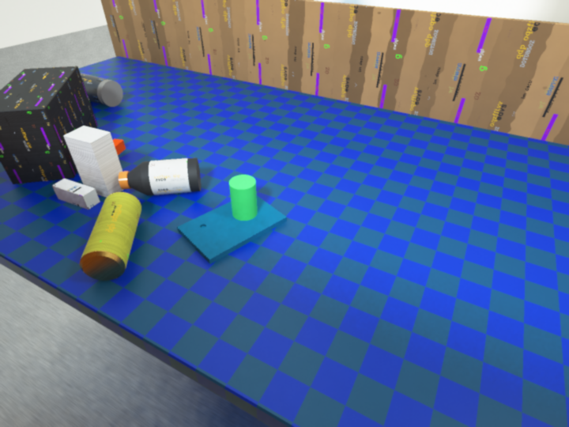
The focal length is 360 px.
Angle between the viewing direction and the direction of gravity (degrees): 51
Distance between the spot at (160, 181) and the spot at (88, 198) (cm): 11.7
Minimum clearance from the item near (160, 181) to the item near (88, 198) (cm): 3.9
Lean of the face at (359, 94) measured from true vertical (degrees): 0
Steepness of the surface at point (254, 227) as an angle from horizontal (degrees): 0
